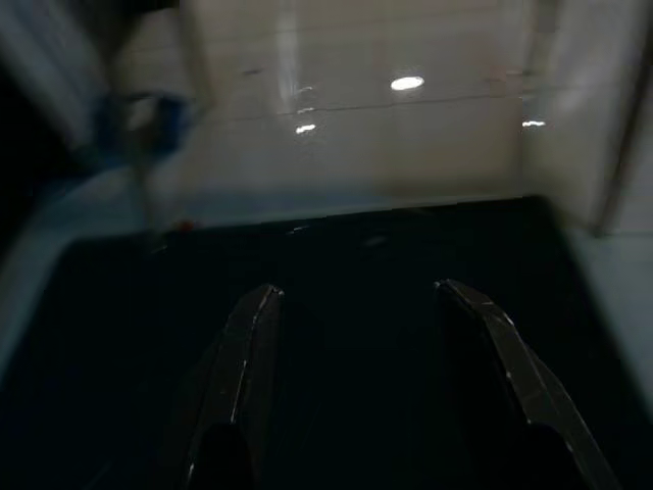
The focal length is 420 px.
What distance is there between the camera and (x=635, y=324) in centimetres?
82.4

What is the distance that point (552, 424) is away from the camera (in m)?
0.065

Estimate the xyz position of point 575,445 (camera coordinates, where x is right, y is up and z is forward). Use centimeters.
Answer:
(3.7, -3.0, 6.2)

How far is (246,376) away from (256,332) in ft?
0.038

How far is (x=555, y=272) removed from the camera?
895 millimetres

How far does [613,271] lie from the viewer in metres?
0.890

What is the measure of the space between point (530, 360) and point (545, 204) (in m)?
1.057

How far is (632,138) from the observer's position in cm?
78.3

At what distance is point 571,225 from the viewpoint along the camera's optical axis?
38.07 inches

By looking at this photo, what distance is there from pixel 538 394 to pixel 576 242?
1009 mm

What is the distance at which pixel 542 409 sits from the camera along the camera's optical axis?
0.067m

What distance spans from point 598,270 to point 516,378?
98.3 cm

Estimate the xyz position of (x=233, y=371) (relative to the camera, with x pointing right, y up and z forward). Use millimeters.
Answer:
(-18, -23, 75)

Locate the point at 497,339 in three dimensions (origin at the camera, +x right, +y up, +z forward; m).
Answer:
(0.031, -0.018, 0.079)

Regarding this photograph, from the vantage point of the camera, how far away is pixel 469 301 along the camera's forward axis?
90 mm

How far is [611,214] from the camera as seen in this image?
0.947m
